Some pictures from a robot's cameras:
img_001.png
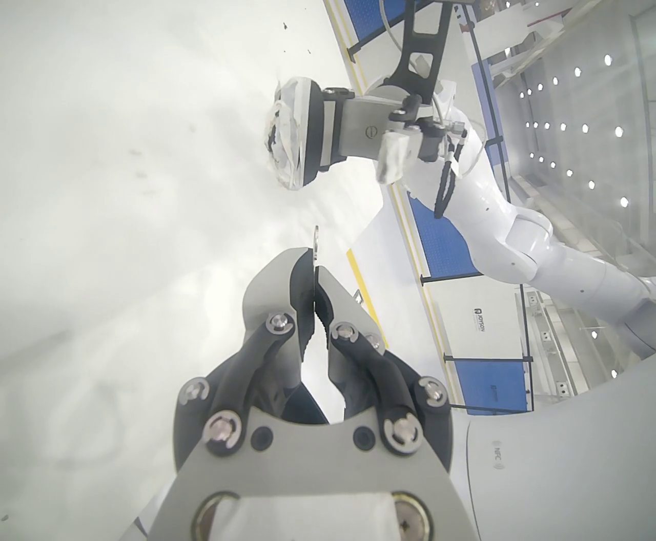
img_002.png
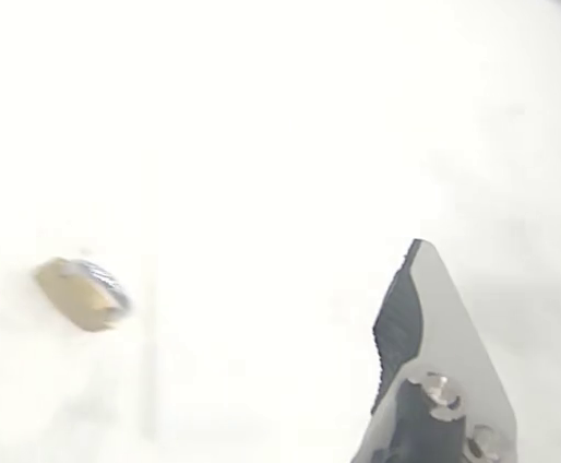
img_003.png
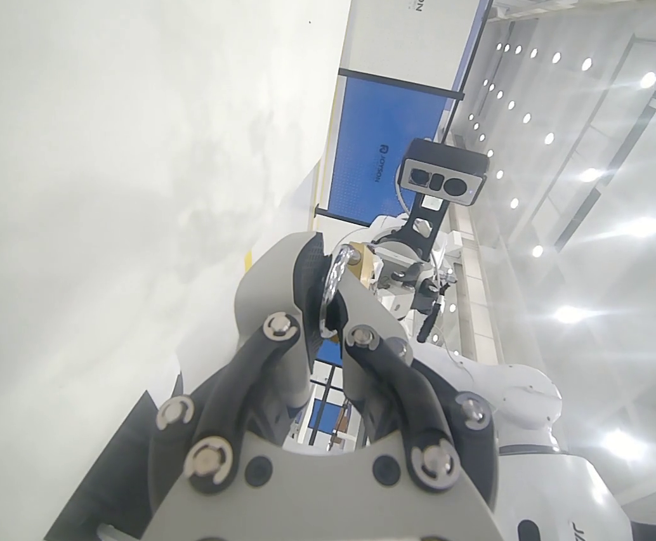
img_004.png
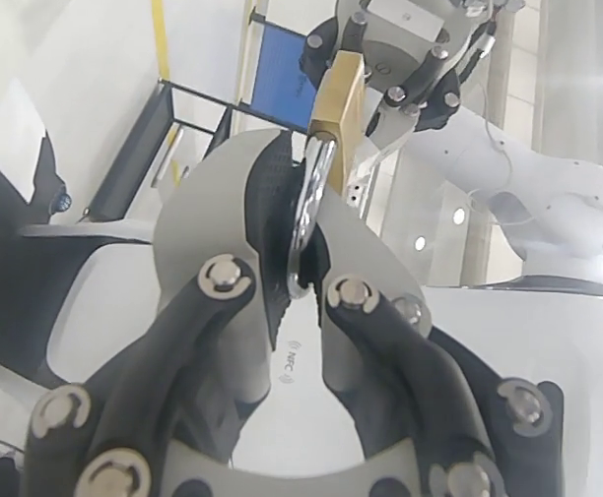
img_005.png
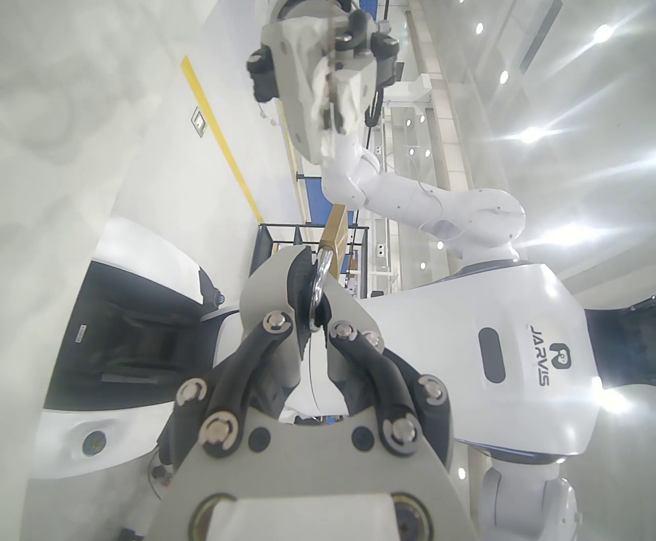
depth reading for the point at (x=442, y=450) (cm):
6.0
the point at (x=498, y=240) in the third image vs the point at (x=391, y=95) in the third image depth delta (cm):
315.5
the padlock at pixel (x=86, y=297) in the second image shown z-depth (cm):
23.4
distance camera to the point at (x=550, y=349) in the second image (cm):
58.5
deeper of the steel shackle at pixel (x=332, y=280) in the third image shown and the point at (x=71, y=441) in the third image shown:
point at (x=71, y=441) in the third image shown
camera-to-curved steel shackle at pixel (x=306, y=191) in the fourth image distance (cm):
11.4
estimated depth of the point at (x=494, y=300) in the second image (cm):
53.5
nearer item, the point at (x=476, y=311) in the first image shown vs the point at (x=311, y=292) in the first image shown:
point at (x=311, y=292) in the first image shown
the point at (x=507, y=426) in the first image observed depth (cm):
33.8
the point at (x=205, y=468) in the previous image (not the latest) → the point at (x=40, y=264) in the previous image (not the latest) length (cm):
76.3
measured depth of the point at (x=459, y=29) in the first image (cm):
204.2
